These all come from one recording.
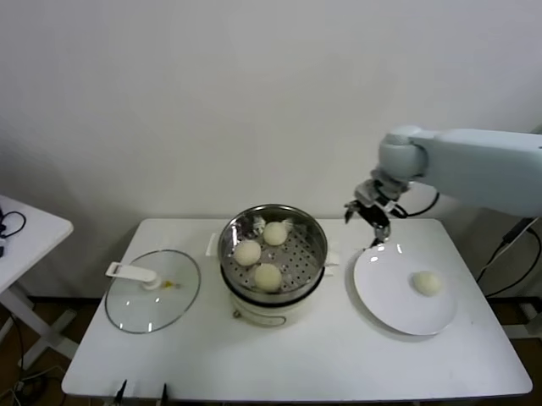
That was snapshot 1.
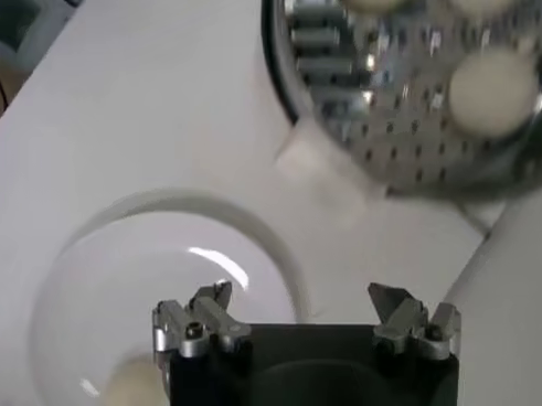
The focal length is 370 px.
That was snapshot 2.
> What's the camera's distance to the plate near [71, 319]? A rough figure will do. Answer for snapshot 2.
445 millimeters
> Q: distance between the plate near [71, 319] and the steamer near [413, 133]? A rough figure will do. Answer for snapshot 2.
440 millimeters
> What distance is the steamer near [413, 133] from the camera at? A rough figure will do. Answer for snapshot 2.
339 millimeters
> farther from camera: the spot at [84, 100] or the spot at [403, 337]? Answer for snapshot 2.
the spot at [84, 100]
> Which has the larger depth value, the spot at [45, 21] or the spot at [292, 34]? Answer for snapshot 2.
the spot at [45, 21]
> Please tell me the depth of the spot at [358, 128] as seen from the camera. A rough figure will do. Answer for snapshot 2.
331 millimeters
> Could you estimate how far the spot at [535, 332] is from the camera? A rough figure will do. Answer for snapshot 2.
494 millimeters
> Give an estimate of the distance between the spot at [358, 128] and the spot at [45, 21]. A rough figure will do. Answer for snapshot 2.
911 millimeters
